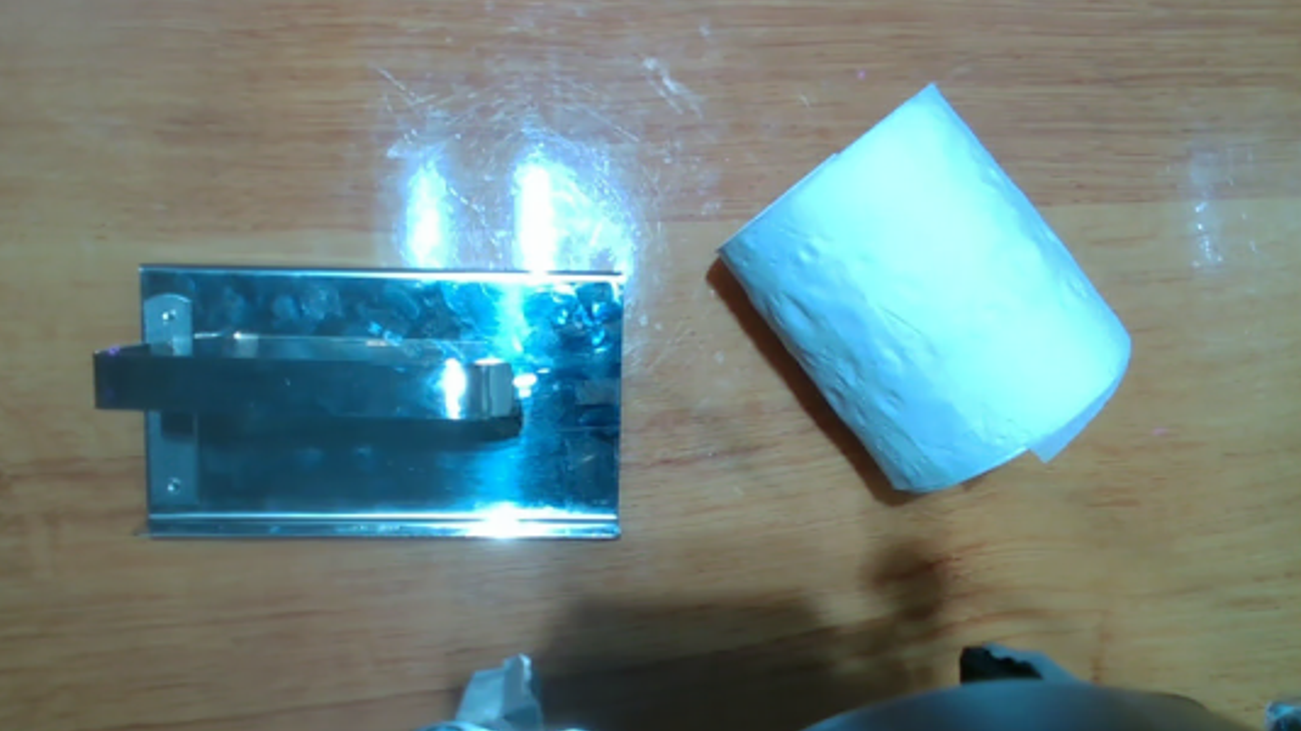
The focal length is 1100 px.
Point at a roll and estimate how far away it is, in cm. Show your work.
Location: (934, 288)
Endpoints: (821, 163), (1050, 457)
Apparent size = sqrt((1050 - 821)^2 + (457 - 163)^2) = 373 px
Real size: about 11.7 cm
Distance from the camera = focal length * real size / apparent size = 1100 * 11.7 / 373 = 34.5 cm
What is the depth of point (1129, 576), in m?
0.427
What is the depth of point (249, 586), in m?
0.428
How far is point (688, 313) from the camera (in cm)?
42.5
